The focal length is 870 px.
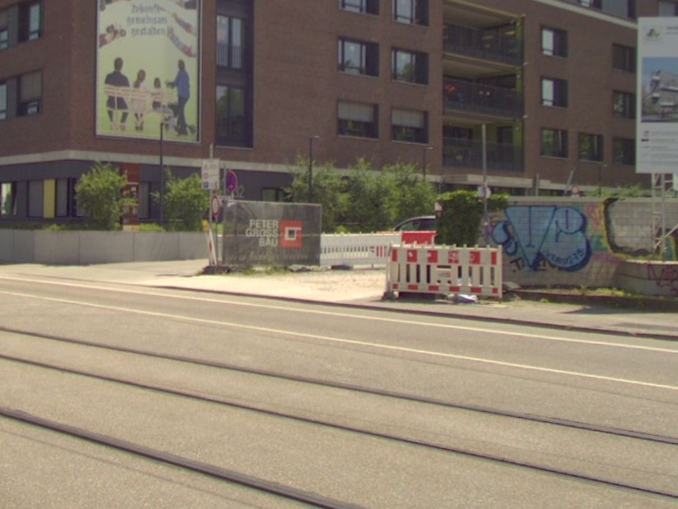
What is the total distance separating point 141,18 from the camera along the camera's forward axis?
32.5 m

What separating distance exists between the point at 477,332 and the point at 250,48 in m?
25.4

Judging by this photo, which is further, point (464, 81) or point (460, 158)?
point (464, 81)

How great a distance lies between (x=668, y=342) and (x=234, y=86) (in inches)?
1010

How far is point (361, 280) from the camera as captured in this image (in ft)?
76.9

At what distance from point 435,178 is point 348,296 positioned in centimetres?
2758

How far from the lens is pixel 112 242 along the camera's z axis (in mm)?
29694

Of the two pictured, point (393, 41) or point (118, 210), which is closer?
point (118, 210)

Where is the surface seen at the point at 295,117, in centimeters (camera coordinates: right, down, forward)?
(-194, -587, 3871)

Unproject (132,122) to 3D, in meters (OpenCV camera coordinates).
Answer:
(-7.85, -4.93, 32.36)

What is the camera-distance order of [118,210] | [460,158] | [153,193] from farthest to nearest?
[460,158], [153,193], [118,210]

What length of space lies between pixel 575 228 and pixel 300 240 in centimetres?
897

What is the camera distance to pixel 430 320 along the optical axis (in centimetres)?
1583

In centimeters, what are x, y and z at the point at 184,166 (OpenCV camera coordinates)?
(-610, -338, 3417)

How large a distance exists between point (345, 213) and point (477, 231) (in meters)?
20.3

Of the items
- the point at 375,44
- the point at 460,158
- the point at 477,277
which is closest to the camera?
the point at 477,277

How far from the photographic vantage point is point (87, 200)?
29.4m

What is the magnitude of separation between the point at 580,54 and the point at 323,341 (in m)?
48.6

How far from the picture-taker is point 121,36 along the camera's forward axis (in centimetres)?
3189

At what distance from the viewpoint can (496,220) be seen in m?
19.8

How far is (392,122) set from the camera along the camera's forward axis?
44086mm

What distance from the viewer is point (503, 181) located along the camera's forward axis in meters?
47.6
